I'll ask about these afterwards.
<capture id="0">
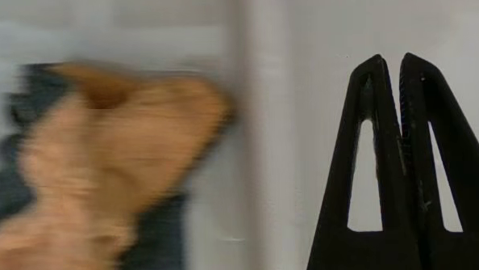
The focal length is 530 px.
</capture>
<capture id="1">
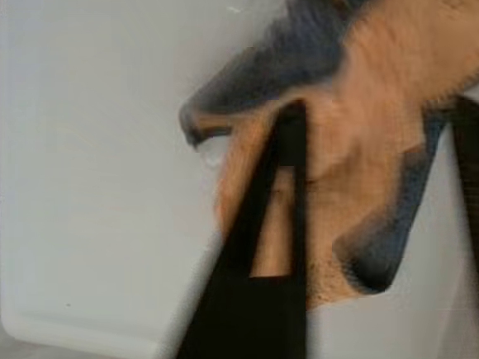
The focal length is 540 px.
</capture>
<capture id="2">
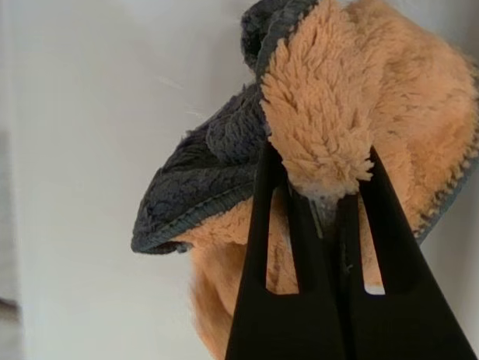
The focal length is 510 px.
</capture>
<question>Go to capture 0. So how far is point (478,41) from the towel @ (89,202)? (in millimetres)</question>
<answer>268 mm</answer>
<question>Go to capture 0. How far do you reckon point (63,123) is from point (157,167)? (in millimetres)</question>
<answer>49 mm</answer>
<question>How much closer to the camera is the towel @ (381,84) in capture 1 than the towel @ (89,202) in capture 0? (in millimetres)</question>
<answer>49 mm</answer>
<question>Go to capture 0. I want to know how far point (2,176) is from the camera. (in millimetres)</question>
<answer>259 mm</answer>
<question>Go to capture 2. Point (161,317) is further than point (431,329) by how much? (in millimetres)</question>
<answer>218 mm</answer>
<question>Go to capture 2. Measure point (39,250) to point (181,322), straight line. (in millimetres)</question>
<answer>88 mm</answer>
